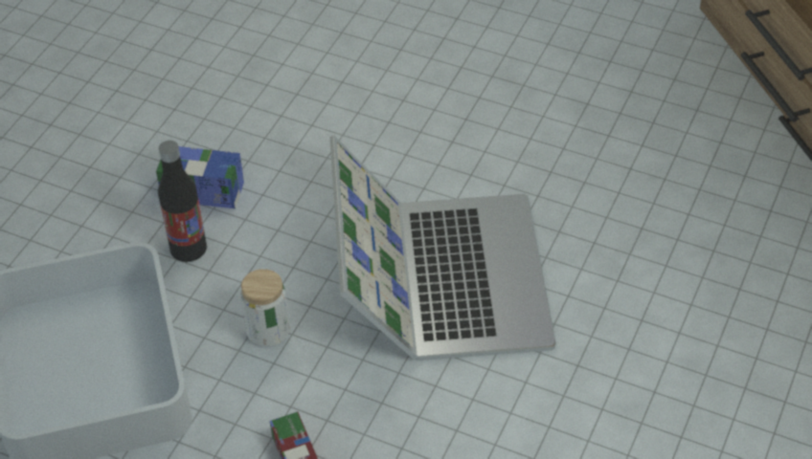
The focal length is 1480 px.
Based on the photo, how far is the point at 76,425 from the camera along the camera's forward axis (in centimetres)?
206.0

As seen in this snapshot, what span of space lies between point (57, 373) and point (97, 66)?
2.257 ft

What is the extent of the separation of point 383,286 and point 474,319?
0.154 m

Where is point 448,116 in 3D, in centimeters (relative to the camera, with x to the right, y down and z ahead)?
(7.4, -19.7, 257.6)

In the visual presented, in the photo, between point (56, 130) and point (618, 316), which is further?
point (56, 130)

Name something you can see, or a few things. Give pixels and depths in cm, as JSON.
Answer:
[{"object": "box", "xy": [213, 175], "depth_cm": 239.3}, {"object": "bottle", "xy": [180, 207], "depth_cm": 226.9}]

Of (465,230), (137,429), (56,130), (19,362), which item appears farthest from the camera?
(56,130)

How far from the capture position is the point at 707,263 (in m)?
2.342

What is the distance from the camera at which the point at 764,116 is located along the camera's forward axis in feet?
8.399

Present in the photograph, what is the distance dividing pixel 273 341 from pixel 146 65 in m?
0.696

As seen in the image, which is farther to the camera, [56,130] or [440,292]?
[56,130]

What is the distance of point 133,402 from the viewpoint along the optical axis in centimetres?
218.3

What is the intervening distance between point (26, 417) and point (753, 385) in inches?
42.11

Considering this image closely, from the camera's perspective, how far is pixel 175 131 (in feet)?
8.411

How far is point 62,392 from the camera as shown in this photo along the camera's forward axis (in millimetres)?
2197

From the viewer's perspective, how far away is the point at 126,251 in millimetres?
2282

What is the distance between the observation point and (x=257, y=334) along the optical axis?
2.224m

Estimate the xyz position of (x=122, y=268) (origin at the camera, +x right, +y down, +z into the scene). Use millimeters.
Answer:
(-442, 60, 2306)
